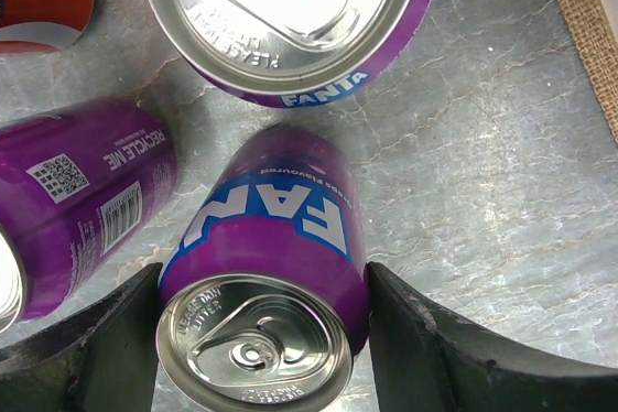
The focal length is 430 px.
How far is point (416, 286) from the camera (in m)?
0.228
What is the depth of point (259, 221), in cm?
11.4
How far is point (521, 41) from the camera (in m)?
0.176
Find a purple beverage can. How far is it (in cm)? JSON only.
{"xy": [24, 206], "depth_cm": 12.2}
